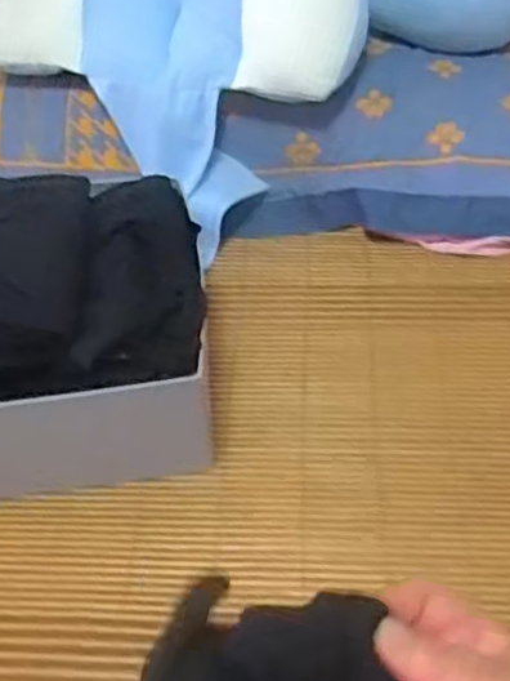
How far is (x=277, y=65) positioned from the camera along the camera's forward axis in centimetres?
74.4

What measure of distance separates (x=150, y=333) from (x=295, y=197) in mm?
294

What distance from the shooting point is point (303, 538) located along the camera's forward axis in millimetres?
592

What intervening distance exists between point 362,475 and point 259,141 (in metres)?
0.353

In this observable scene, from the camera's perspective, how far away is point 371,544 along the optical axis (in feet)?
1.922

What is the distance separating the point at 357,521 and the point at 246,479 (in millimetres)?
89

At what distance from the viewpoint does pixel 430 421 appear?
2.142ft

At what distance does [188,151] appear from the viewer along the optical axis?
2.555 ft

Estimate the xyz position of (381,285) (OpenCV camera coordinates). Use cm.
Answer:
(11.7, -5.1, 75.1)

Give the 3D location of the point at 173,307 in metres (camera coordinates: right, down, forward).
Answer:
(-0.057, -0.023, 0.573)

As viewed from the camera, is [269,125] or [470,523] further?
[269,125]

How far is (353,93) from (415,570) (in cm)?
46.3

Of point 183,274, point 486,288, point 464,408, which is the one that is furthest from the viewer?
point 486,288

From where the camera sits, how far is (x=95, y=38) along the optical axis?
799 mm

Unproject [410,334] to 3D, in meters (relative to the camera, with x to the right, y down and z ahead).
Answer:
(0.136, -0.005, 0.709)

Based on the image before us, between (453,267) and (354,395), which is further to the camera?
(453,267)

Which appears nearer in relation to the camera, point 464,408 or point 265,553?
point 265,553

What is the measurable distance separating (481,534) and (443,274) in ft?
0.851

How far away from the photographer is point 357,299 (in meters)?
0.742

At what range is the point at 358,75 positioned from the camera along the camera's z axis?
2.638 feet

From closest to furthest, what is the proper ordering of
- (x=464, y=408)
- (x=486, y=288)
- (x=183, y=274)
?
(x=183, y=274)
(x=464, y=408)
(x=486, y=288)

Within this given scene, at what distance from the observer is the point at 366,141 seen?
0.794 m

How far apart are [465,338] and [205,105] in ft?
1.068
